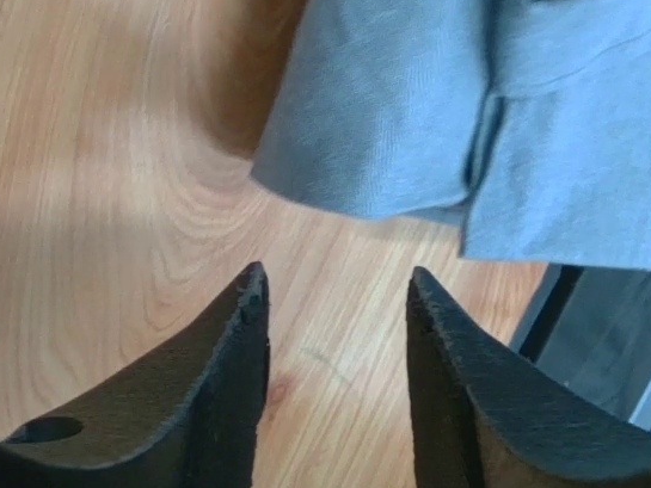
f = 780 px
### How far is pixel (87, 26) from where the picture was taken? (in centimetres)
Around 15.6 cm

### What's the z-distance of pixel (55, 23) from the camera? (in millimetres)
Around 152 mm

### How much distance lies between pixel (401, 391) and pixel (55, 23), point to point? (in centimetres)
Around 18.6 cm

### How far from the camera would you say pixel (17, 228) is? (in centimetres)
Around 16.8 cm

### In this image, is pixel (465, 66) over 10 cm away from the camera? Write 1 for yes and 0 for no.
1

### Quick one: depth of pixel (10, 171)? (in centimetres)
Around 16.1 cm

